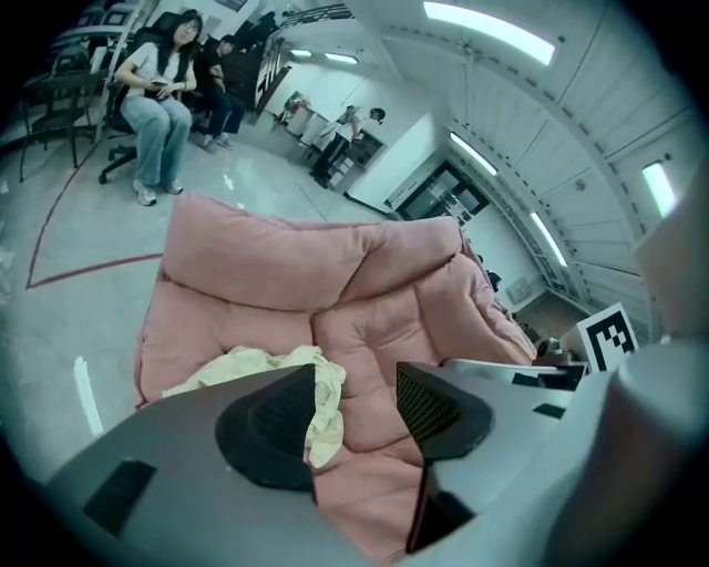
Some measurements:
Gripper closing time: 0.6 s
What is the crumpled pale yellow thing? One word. Cloth
Please report the distance between the lens and the surface at 440,329. Answer in a sentence. The surface at 440,329 is at a depth of 370 mm.
As seen in the photo, which lies farther from the camera: the seat near 388,321 or the cloth near 328,395? Answer in a sentence. Between the cloth near 328,395 and the seat near 388,321, the one that lies farther from the camera is the seat.
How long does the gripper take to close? The gripper takes 0.6 s to close.
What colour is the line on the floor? The line on the floor is red.
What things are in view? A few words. Padded chair, cloth, people, gripper, ceiling lights, printed marker
